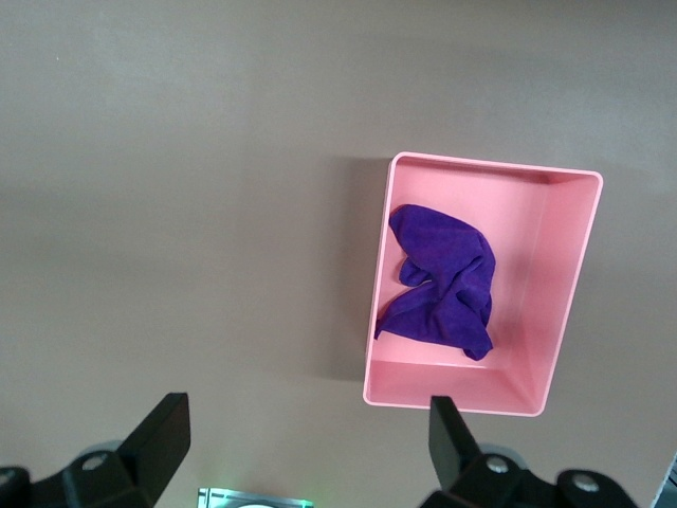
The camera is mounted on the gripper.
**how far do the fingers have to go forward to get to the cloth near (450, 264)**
around 37.1 centimeters

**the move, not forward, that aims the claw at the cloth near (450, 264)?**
15.6 centimeters to the right, 0.6 centimeters up

